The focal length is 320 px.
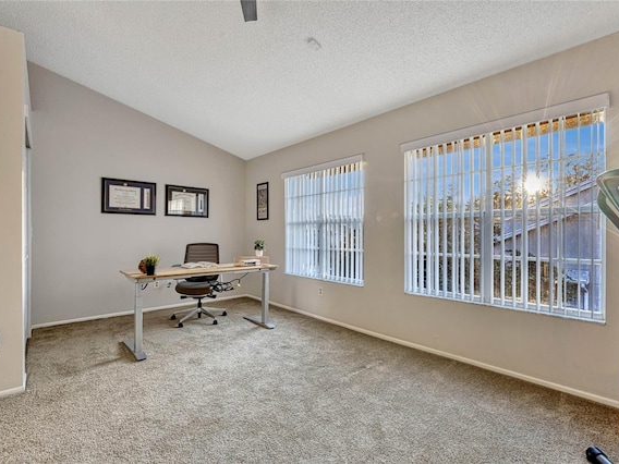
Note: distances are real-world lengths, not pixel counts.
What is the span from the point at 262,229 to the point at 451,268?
127 inches

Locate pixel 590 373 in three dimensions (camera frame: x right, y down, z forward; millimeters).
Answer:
(1934, 972, 2126)

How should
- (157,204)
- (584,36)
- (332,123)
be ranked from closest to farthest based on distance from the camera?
(584,36)
(332,123)
(157,204)

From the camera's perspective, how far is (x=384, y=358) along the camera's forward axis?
113 inches

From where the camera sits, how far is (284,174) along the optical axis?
4.77m

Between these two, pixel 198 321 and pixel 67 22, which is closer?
pixel 67 22

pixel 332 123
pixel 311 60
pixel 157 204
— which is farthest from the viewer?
pixel 157 204

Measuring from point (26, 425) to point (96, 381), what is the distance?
55cm

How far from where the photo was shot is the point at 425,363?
2745 mm

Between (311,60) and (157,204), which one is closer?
(311,60)

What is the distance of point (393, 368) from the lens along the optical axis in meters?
2.65

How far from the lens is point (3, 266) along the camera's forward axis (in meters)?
2.27

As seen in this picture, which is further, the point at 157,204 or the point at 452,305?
the point at 157,204

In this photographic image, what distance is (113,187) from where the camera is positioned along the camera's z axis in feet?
14.4

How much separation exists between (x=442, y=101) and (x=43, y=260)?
4.85 metres

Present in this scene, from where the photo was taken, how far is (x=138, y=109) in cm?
455

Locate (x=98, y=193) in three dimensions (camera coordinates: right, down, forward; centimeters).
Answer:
(-282, -52, 430)

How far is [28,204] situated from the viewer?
3.36 meters

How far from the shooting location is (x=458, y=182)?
282 cm

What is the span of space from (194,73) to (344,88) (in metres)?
1.60

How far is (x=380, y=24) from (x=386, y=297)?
8.15 feet

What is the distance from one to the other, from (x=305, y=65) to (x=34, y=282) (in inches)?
158

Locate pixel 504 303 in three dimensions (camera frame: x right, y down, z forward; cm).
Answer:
(159, 58, 254)
